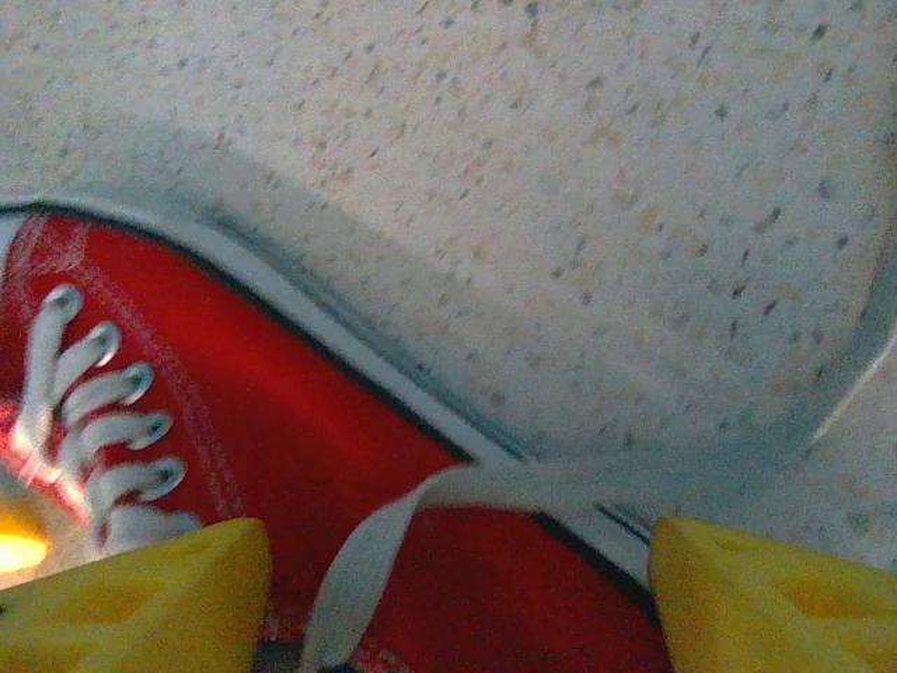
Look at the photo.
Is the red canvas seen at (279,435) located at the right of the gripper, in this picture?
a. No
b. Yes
a.
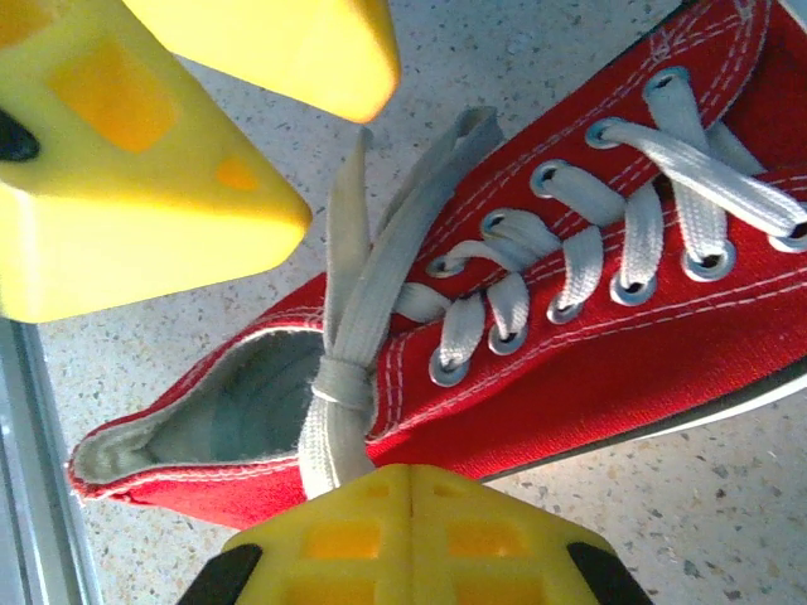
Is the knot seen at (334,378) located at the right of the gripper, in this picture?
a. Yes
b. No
b.
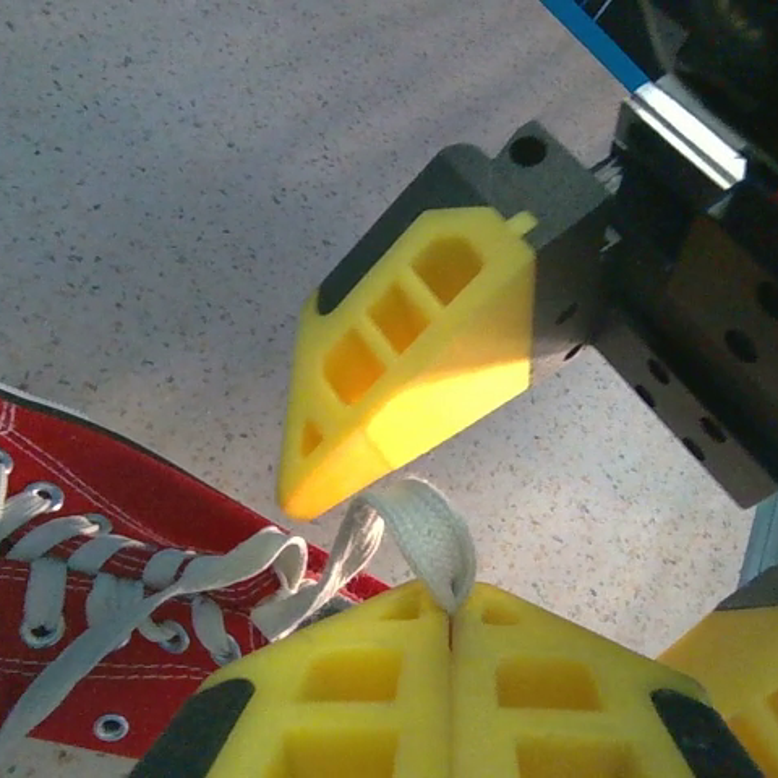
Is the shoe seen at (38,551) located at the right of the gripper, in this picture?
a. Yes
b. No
b.
